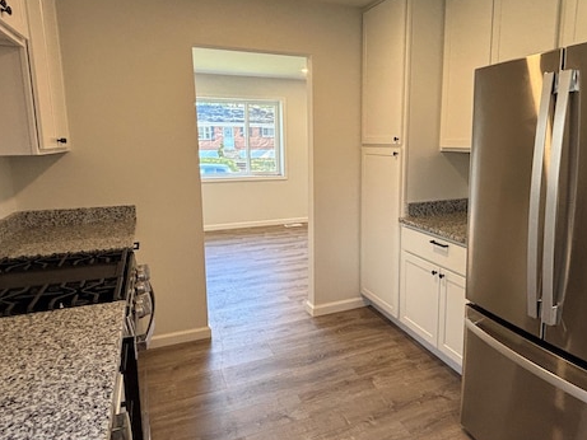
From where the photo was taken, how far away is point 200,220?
2.95 m

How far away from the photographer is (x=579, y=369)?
1334mm

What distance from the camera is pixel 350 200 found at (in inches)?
131

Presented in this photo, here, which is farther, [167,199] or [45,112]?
[167,199]

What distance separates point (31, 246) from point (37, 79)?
81 centimetres

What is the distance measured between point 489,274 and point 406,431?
948mm

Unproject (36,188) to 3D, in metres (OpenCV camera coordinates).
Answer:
(-1.52, -0.19, 2.61)

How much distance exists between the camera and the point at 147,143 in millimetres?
2752

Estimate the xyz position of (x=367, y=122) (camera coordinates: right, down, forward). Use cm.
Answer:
(59, -77, 312)

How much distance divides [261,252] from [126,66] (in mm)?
3183

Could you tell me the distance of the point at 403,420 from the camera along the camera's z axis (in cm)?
212

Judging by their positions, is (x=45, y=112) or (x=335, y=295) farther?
(x=335, y=295)

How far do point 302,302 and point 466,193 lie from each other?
173cm

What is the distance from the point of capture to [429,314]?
8.53 ft

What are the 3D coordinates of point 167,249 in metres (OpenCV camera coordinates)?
(-0.85, 0.20, 2.92)

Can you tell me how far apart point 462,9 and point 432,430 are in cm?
249

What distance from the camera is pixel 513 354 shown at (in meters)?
1.56

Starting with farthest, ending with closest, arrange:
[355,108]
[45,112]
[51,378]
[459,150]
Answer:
1. [355,108]
2. [459,150]
3. [45,112]
4. [51,378]

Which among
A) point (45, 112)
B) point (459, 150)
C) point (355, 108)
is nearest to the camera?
point (45, 112)

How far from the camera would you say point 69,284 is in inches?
64.8

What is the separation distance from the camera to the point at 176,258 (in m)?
2.95

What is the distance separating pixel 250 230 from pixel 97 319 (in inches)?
216

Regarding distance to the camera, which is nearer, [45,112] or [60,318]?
[60,318]
